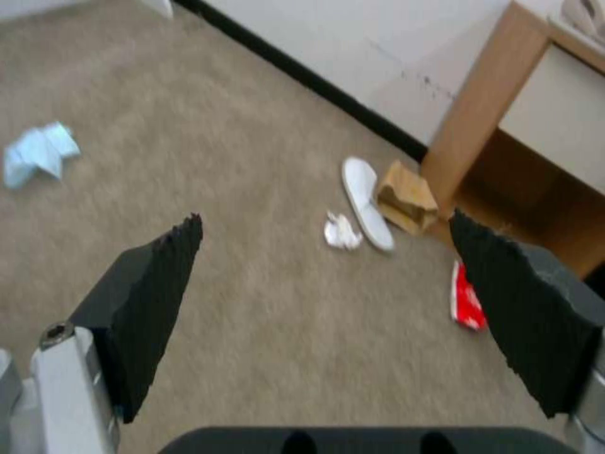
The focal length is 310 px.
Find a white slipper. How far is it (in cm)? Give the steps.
Location: (360, 177)
Edge pixels: (354, 157), (377, 247)
Size in the image = √((377 − 354)² + (247 − 157)²) = 93 px
True size ≈ 24.9 cm
Depth = focal length × true size / size in the image = 310 × 24.9 / 93 = 83.0 cm
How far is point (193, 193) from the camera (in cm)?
64.7
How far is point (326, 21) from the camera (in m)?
1.026
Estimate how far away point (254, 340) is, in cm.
52.2
